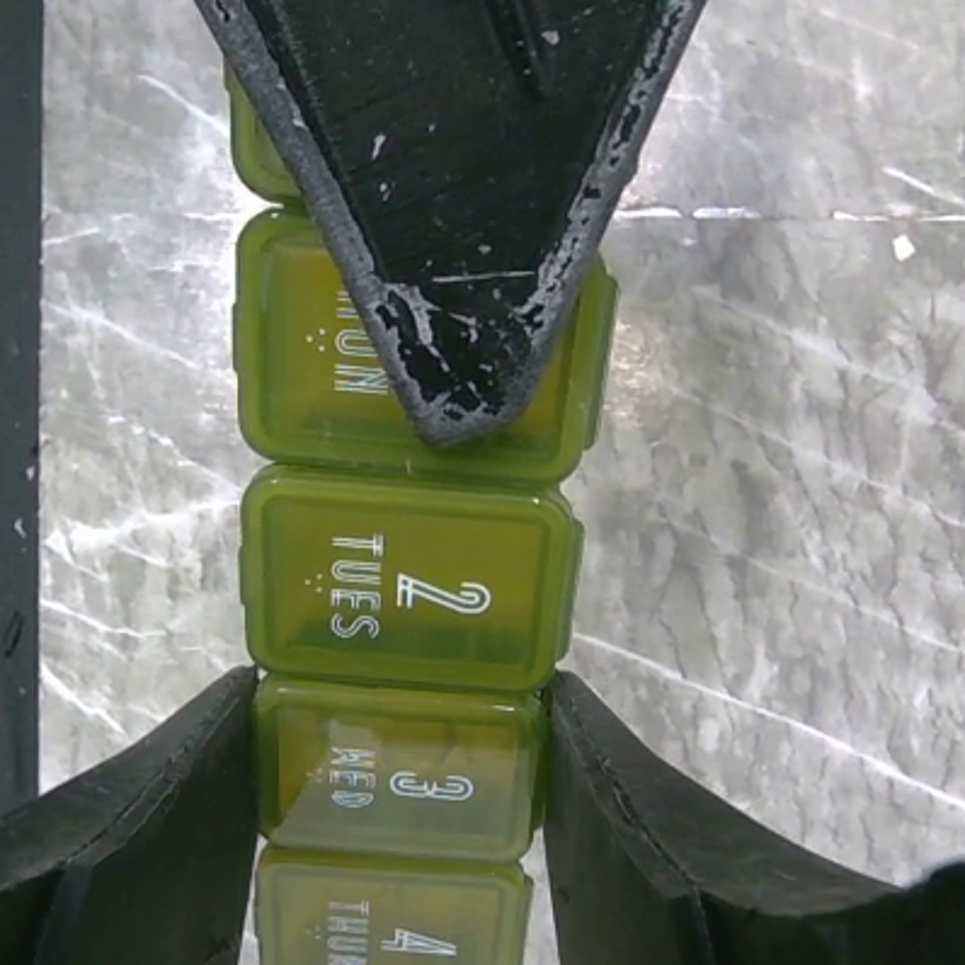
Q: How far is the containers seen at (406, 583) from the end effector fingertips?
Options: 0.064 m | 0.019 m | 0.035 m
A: 0.035 m
